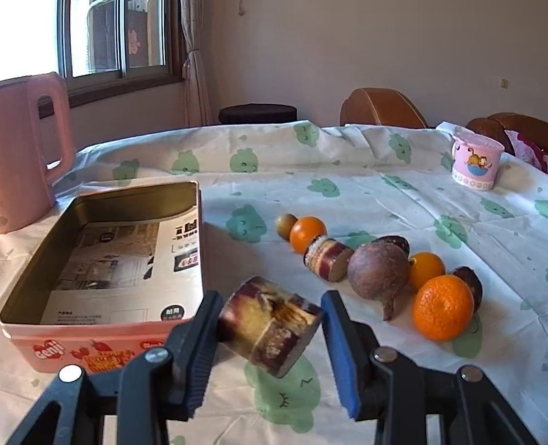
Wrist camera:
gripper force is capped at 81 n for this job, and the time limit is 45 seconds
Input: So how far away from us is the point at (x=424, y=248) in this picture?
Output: approx. 0.281m
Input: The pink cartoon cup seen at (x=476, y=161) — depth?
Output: approx. 0.411m
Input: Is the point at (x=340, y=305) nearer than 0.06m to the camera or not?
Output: no
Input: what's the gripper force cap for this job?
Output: the gripper force is capped at 81 n.
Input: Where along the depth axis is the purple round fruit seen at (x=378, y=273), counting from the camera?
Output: approx. 0.198m
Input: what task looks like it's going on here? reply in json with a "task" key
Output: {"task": "picking up items from the table, likely to put them in the open box"}
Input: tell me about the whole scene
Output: a black gripper is holding a dark brown and yellowish chunky piece over a table with a white cloth patterned in green. there's an open box with strawberries printed on its side to the left, and a bunch of round fruit-like things to the right. a pink pitcher, a cartoon cup and some chairs or stools are around the edges, with a window at the back.
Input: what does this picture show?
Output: a gripper holding a small dark, chunky piece above a table with an open box, some fruit-like items and a pink pitcher.
